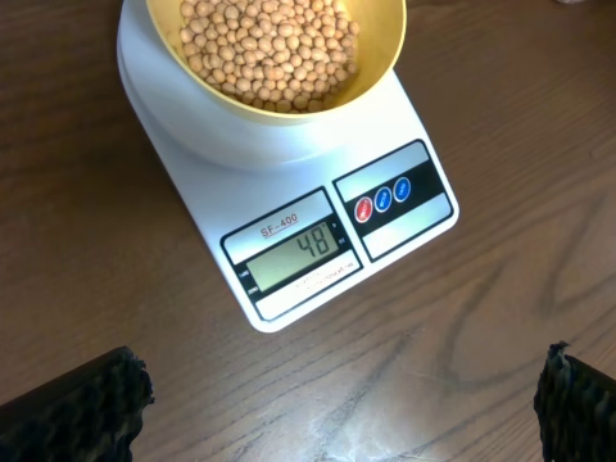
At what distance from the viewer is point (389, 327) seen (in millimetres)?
265

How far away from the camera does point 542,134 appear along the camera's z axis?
304 millimetres

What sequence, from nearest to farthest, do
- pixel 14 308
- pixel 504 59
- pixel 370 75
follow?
pixel 370 75, pixel 14 308, pixel 504 59

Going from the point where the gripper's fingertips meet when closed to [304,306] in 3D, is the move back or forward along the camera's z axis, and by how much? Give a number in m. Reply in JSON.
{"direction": "forward", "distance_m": 0.148}

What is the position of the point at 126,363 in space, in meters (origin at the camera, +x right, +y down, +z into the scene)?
(-0.040, 0.029, 0.095)

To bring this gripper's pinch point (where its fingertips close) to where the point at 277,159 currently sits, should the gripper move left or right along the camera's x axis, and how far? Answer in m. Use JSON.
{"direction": "left", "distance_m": 0.024}

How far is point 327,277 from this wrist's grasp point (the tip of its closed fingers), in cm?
15.1

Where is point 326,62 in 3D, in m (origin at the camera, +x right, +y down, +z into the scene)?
(0.011, -0.092, 0.228)

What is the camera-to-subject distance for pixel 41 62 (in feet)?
0.81

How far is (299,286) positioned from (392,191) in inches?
3.21

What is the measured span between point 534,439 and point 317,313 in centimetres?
17.8

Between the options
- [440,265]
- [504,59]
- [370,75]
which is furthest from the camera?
[504,59]

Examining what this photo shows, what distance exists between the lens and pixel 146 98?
0.22 meters

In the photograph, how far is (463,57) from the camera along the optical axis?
29.9 cm

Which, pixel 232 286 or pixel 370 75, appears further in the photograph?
pixel 232 286

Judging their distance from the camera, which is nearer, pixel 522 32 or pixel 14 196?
pixel 14 196

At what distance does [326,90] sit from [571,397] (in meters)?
0.19

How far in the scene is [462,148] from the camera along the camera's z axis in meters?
0.29

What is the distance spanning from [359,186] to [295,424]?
0.15 metres

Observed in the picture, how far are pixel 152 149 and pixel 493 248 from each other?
23.3 cm

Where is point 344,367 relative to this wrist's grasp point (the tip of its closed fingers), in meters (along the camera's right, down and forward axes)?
(0.015, 0.051, 0.162)

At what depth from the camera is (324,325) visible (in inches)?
10.16

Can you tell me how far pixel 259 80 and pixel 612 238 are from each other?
290mm

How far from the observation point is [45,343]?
232 mm

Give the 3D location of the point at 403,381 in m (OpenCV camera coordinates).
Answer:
(0.062, 0.097, 0.263)

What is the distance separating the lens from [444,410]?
26.5 centimetres

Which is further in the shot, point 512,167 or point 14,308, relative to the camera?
point 512,167
